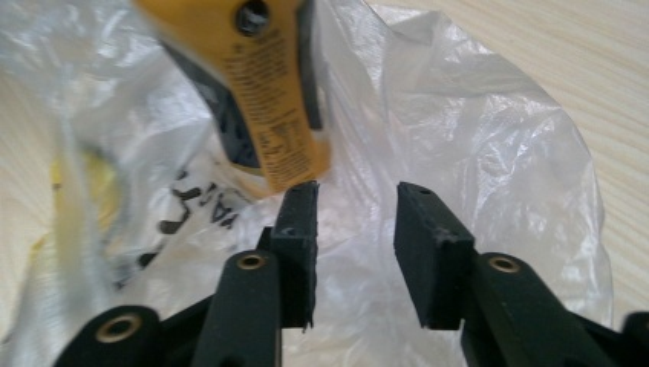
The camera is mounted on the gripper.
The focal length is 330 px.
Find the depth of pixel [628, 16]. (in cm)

23.9 cm

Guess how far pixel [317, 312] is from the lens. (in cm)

13.6 cm

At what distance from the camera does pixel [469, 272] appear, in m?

0.072 m

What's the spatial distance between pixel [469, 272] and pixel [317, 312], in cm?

8.0 cm

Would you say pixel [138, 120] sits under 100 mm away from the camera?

nope

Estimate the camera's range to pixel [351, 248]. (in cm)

14.5 cm

